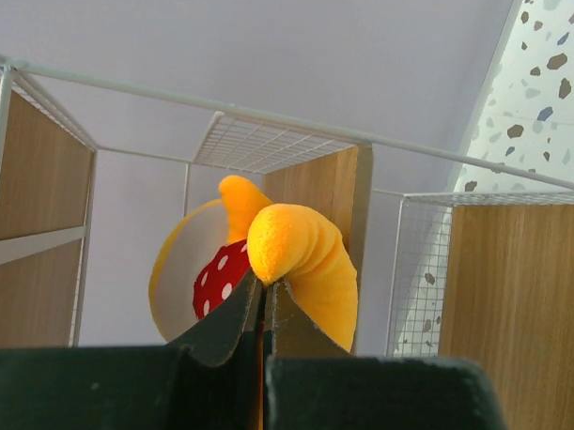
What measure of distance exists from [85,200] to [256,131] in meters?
0.196

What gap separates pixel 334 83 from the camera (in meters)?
0.392

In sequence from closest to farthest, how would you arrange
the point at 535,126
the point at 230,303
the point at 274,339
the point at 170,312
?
the point at 274,339, the point at 230,303, the point at 170,312, the point at 535,126

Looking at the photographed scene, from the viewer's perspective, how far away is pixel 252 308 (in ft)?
0.325

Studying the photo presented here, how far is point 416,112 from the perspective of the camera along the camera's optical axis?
430 millimetres

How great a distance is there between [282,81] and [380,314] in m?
0.332

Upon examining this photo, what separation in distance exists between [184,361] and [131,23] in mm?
368

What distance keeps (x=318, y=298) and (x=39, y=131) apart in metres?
0.164

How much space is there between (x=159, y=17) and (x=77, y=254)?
0.727 feet

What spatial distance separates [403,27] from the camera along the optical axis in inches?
15.46

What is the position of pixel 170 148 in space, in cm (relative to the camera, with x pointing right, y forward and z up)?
(-11.9, 37.5, 6.8)

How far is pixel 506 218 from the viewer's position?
0.366 m

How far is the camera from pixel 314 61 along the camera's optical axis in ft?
1.242

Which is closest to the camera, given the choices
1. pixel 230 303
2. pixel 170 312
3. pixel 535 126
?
pixel 230 303

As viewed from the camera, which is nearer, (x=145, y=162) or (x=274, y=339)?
(x=274, y=339)

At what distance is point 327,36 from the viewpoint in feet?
1.226

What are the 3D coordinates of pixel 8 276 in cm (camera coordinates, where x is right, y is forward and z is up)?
(-12.5, 16.3, -2.8)

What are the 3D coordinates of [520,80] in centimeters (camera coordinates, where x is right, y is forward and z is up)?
(24.7, 38.2, 14.2)

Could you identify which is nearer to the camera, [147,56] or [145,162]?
[147,56]

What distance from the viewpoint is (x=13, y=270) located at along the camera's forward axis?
168 mm

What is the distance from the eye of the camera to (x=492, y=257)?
377 millimetres

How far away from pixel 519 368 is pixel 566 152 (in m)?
0.203
